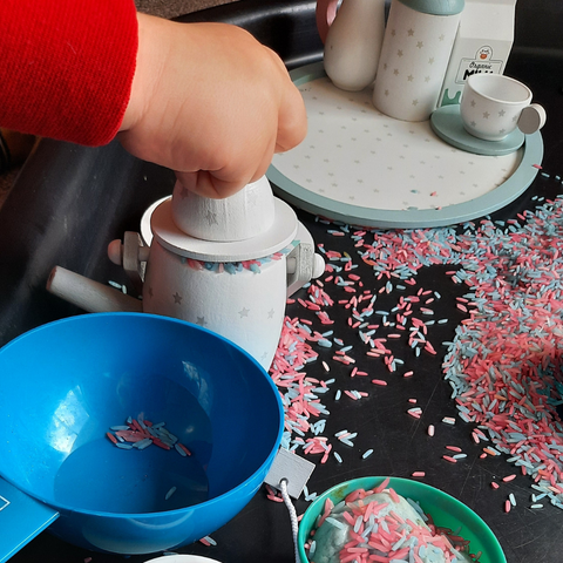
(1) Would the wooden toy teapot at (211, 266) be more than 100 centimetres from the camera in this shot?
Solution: No
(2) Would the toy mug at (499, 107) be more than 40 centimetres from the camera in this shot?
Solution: Yes
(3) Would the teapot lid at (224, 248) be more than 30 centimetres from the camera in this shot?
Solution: Yes
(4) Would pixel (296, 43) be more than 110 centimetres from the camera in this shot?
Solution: No
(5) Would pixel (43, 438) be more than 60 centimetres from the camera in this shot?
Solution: No
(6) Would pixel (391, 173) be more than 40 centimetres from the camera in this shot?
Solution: Yes
